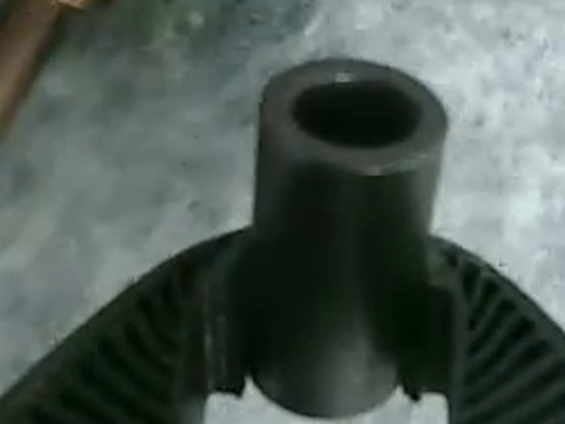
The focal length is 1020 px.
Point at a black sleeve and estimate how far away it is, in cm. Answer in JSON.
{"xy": [349, 181], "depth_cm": 10.3}
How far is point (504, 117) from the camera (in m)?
0.18
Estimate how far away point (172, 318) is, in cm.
10.6
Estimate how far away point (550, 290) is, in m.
0.18
